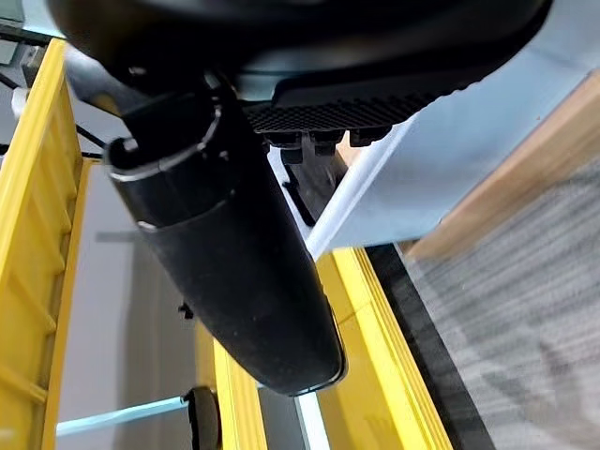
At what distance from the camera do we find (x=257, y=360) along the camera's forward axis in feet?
0.256

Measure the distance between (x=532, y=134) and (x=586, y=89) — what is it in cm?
7.8

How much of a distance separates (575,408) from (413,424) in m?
0.291

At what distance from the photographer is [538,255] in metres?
0.577

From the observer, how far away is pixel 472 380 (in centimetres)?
68.4

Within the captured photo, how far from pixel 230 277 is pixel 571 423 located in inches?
30.22

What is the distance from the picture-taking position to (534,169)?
0.470 m

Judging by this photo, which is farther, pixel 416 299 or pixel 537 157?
pixel 416 299

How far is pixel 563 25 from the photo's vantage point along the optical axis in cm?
28.2

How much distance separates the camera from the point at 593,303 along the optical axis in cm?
49.5

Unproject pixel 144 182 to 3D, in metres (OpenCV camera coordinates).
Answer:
(-0.027, -0.009, 0.050)

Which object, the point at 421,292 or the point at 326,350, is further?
the point at 421,292

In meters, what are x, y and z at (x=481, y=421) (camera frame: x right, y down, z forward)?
(0.426, 0.442, 0.657)

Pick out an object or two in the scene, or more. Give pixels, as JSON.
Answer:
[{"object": "box wall", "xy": [469, 151]}]

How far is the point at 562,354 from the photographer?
0.532 m

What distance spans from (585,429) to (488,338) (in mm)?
212

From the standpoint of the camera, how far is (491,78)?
297mm

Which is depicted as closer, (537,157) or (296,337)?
(296,337)
